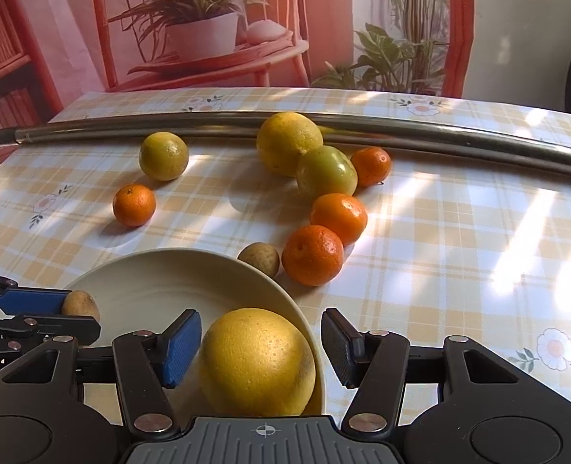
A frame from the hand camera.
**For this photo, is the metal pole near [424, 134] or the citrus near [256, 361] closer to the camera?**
The citrus.

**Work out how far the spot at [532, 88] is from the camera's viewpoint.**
43.4 inches.

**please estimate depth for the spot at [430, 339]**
7.9 inches.

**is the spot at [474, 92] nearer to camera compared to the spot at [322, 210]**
No.

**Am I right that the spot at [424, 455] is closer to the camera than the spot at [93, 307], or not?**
Yes.

